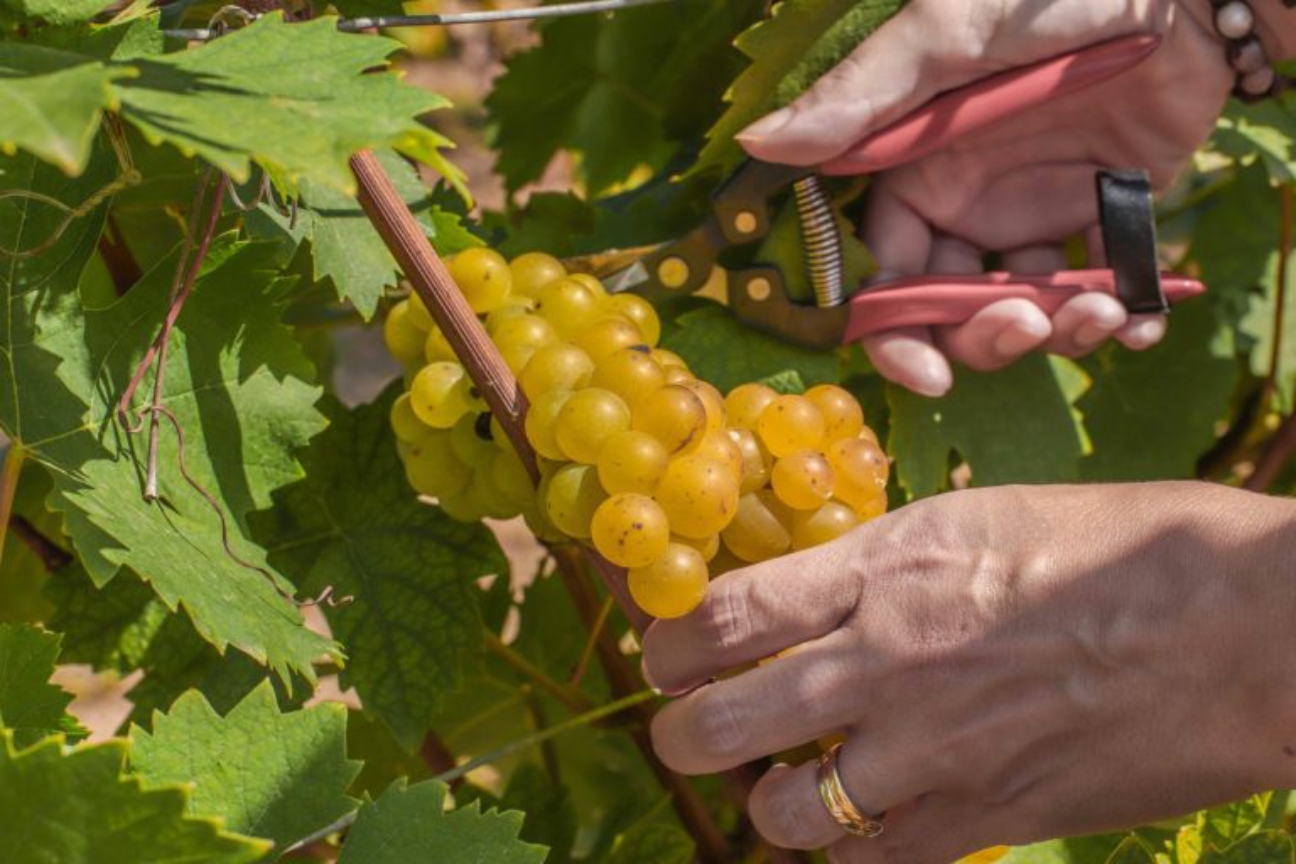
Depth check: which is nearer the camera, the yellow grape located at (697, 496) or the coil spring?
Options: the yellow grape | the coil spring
the yellow grape
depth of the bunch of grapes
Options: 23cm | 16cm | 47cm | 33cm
47cm
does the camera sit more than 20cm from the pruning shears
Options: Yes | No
Yes
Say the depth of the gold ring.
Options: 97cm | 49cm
49cm
